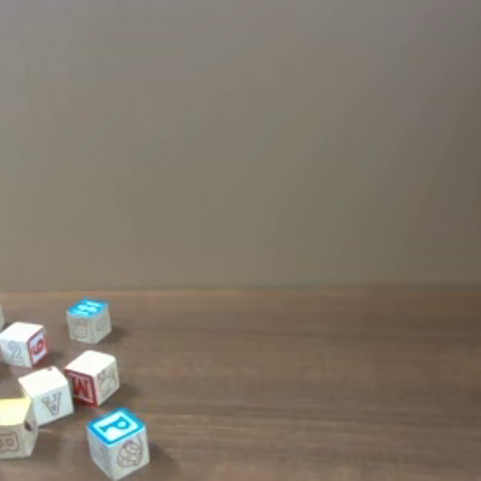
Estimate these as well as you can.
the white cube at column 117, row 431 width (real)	40 mm
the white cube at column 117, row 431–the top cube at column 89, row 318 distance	181 mm
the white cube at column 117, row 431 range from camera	367 mm
